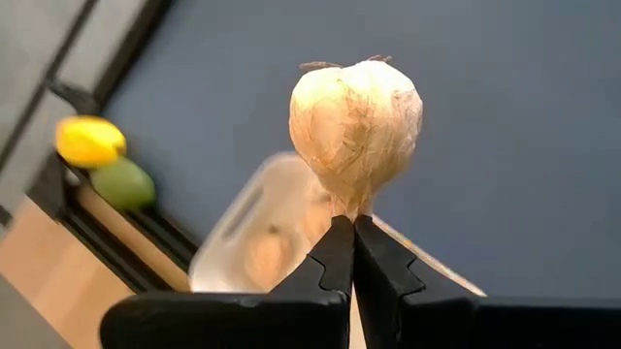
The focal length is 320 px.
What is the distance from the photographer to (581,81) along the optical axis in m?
0.271

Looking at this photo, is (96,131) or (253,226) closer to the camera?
(253,226)

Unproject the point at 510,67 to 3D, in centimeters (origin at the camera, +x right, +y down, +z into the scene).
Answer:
(17.9, -10.0, 28.2)

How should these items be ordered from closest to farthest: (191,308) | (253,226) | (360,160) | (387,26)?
(191,308) → (360,160) → (253,226) → (387,26)

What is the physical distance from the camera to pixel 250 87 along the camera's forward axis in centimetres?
32.9

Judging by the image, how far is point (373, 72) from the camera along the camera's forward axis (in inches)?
4.08

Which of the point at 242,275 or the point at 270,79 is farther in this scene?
the point at 270,79

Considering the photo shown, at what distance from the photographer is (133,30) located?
34.8 cm

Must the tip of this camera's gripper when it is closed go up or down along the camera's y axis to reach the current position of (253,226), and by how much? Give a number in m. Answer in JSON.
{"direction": "down", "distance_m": 0.024}

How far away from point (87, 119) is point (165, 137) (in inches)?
3.04

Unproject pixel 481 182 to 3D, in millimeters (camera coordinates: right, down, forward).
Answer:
(153, 5, 283)

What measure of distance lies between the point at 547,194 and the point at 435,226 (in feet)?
0.326

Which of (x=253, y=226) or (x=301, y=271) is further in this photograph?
(x=253, y=226)

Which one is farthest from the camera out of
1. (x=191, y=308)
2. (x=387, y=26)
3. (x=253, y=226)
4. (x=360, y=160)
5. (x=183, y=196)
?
(x=183, y=196)

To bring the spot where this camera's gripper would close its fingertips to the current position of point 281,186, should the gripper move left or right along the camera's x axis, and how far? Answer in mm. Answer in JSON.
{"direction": "left", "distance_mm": 37}

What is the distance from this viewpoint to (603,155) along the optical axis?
26.6 cm

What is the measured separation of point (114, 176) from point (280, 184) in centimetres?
17.1

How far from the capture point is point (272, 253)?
10.97 inches

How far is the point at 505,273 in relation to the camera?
0.277m

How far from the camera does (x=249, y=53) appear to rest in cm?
33.0

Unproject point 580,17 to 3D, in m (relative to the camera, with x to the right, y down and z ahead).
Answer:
(0.234, -0.140, 0.273)

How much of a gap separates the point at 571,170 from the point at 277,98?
0.911 ft

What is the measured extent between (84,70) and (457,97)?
404 millimetres

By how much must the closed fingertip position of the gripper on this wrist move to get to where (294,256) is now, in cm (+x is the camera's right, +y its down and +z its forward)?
(-2.7, 5.1, 16.9)

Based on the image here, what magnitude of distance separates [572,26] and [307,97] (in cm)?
30.6

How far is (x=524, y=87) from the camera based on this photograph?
0.917 feet

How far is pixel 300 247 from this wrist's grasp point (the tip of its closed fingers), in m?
0.176
